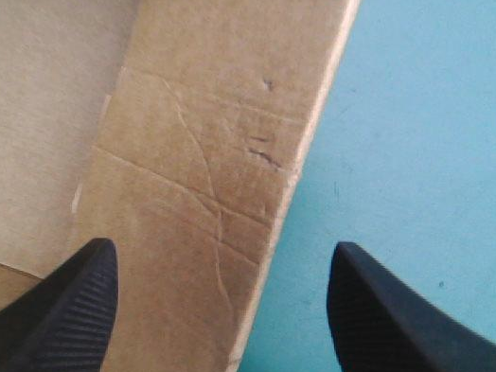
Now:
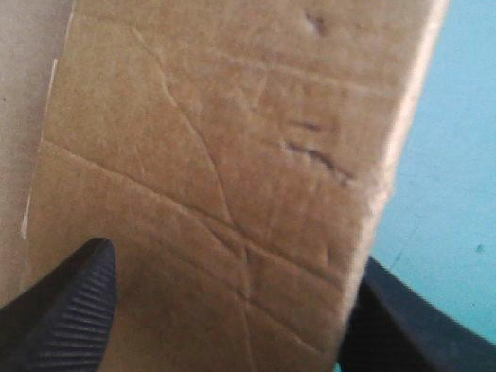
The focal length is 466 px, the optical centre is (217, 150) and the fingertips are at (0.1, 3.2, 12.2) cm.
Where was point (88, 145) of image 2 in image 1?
[126, 150]
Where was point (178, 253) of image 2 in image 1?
[179, 216]
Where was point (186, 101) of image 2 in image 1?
[192, 124]
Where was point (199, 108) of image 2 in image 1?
[200, 128]
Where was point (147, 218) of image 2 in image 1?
[161, 196]
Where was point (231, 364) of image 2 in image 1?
[207, 280]
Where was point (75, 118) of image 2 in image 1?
[118, 133]
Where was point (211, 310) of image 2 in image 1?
[197, 248]
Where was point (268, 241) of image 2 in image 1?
[234, 205]
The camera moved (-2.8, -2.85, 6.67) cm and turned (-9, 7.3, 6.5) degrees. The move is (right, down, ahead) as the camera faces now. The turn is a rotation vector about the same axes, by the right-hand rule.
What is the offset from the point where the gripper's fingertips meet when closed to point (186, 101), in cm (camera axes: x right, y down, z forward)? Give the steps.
Match in image 1: (192, 124)
Lens distortion: small
Corrected for the turn = (192, 124) rotated by (9, -7.3, -6.5) degrees = (123, 55)
Disparity in x = 123 - 186 = -63 px
Pixels from centre = 123 - 217 = -94 px
Depth = (focal length * move right - pixels from centre * move ahead) / disparity = (466 * (-2.8) - (-94) * 6.67) / (-63) = (-1304.8 - (-626.98)) / (-63) = -677.82 / (-63) = 10.8 cm
Right of the camera = (x - centre x) * depth / focal length = (186 - 217) * 10.8 / 466 = -0.7 cm
Down from the camera = (y - centre y) * depth / focal length = (101 - 150) * 10.8 / 466 = -1.1 cm
Offset = (right, down, depth) - fingertips = (-0.7, -1.1, 10.8) - (0.1, 3.2, 12.2) = (-0.8, -4.3, -1.4) cm
Would closing now pinch that exact spot? no
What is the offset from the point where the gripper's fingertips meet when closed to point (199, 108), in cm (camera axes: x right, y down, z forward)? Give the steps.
Match in image 1: (200, 128)
Lens distortion: small
Corrected for the turn = (200, 128) rotated by (9, -7.3, -6.5) degrees = (132, 58)
Disparity in x = 132 - 199 = -67 px
Pixels from centre = 132 - 217 = -85 px
Depth = (focal length * move right - pixels from centre * move ahead) / disparity = (466 * (-2.8) - (-85) * 6.67) / (-67) = (-1304.8 - (-566.95)) / (-67) = -737.85 / (-67) = 11.0 cm
Right of the camera = (x - centre x) * depth / focal length = (199 - 217) * 11.0 / 466 = -0.4 cm
Down from the camera = (y - centre y) * depth / focal length = (108 - 150) * 11.0 / 466 = -1.0 cm
Offset = (right, down, depth) - fingertips = (-0.4, -1.0, 11.0) - (0.1, 3.2, 12.2) = (-0.5, -4.2, -1.2) cm
Would closing now pinch that exact spot? no
